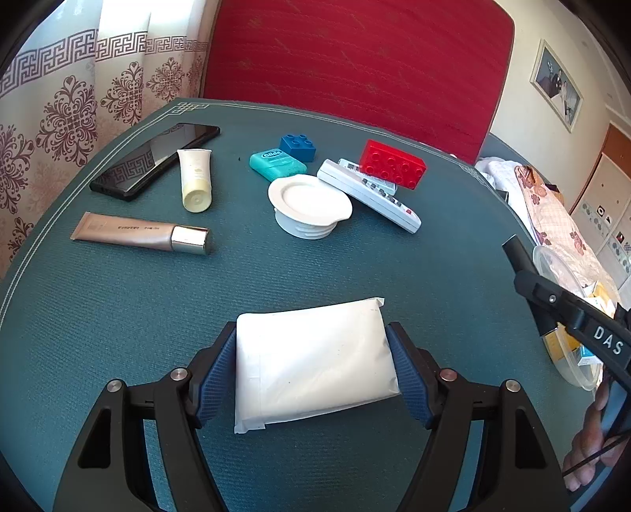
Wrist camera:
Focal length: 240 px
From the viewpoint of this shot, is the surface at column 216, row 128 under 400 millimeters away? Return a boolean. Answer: true
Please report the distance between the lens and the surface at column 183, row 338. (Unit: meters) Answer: 0.113 meters
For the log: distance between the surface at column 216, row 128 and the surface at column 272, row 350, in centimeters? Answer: 28.2 centimeters
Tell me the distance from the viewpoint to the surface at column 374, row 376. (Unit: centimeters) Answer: 9.8 centimeters
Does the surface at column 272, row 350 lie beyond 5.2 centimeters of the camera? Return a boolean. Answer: true
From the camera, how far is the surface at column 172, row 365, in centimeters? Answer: 10.2 centimeters
